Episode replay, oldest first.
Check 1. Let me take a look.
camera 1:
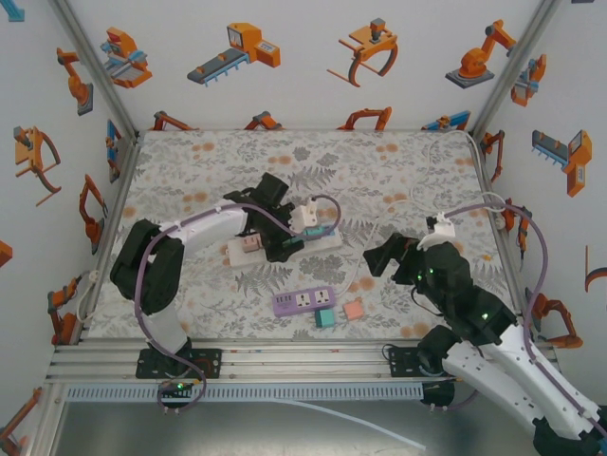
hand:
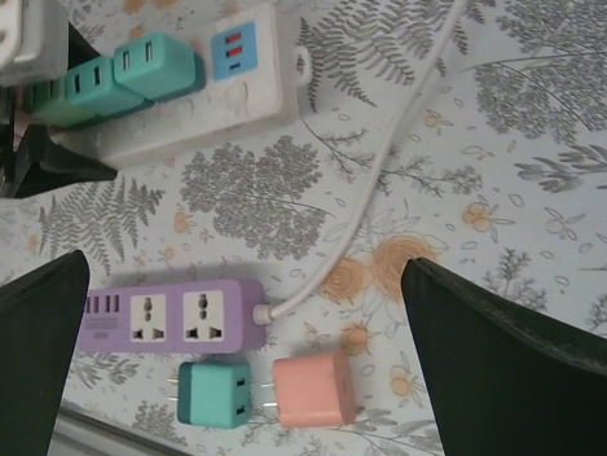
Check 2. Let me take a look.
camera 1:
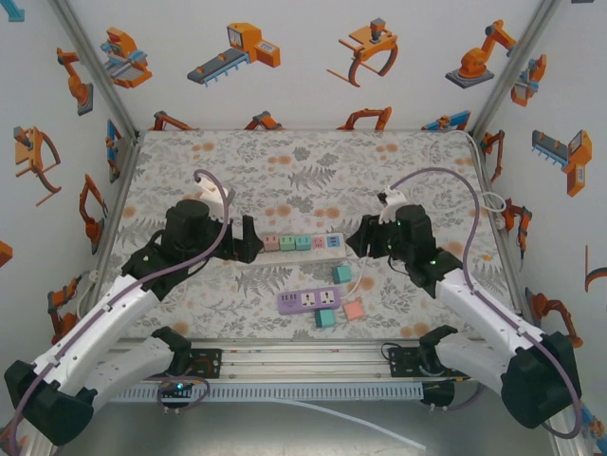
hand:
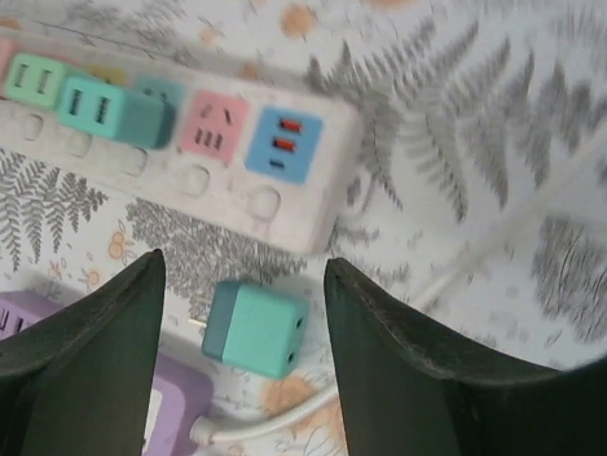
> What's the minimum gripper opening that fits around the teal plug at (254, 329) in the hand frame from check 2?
Close to 49mm.
